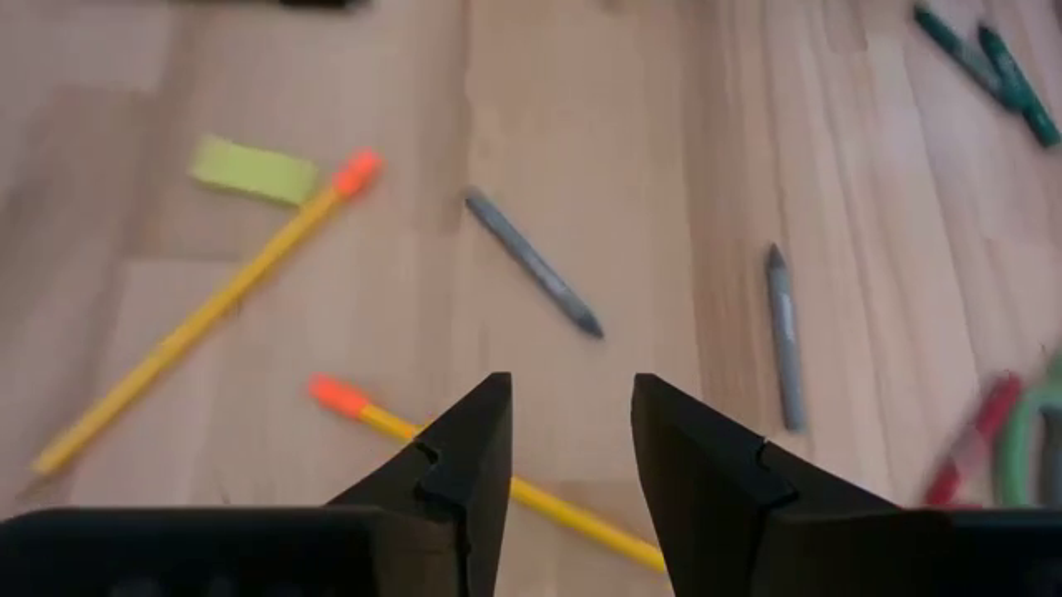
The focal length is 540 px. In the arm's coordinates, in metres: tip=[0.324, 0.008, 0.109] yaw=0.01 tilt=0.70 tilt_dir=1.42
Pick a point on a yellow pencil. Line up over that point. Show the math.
Yellow pencil: at (355, 174)
Where the gripper would land: (514, 442)
Error right in the image ≈ -0.072 m
Error up in the image ≈ 0.111 m
Image right, in the arm's axes = (cos(yaw), sin(yaw)) = (cos(0.01), sin(0.01)) = (1.000, 0.010)
Image up, in the arm's axes = (-sin(yaw), cos(yaw)) = (-0.010, 1.000)
Move = error right · image right + error up · image up = -0.072 · (1.000, 0.010) + 0.111 · (-0.010, 1.000) = (-0.073, 0.110) m
Goal = tip + move = (0.324, 0.008) + (-0.073, 0.110) = (0.251, 0.118) m
Length of the move = √((-0.073)² + 0.110²) = 0.132 m
Lined up before moving (within 0.02 m)? 0.132 ≥ 0.02, so no
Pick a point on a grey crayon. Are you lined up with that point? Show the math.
Grey crayon: at (488, 216)
Where the gripper would land: (514, 442)
Error right in the image ≈ -0.014 m
Error up in the image ≈ 0.097 m
Image right, in the arm's axes = (cos(yaw), sin(yaw)) = (cos(0.01), sin(0.01)) = (1.000, 0.010)
Image up, in the arm's axes = (-sin(yaw), cos(yaw)) = (-0.010, 1.000)
Move = error right · image right + error up · image up = -0.014 · (1.000, 0.010) + 0.097 · (-0.010, 1.000) = (-0.015, 0.097) m
Goal = tip + move = (0.324, 0.008) + (-0.015, 0.097) = (0.309, 0.105) m
Length of the move = √((-0.015)² + 0.097²) = 0.098 m
Lined up (within 0.02 m)? 0.098 ≥ 0.02, so no
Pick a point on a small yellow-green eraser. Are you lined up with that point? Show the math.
Small yellow-green eraser: at (271, 174)
Where the gripper would land: (514, 442)
Error right in the image ≈ -0.108 m
Error up in the image ≈ 0.109 m
Image right, in the arm's axes = (cos(yaw), sin(yaw)) = (cos(0.01), sin(0.01)) = (1.000, 0.010)
Image up, in the arm's axes = (-sin(yaw), cos(yaw)) = (-0.010, 1.000)
Move = error right · image right + error up · image up = -0.108 · (1.000, 0.010) + 0.109 · (-0.010, 1.000) = (-0.109, 0.108) m
Goal = tip + move = (0.324, 0.008) + (-0.109, 0.108) = (0.215, 0.116) m
Length of the move = √((-0.109)² + 0.108²) = 0.153 m
Lined up (within 0.02 m)? 0.153 ≥ 0.02, so no
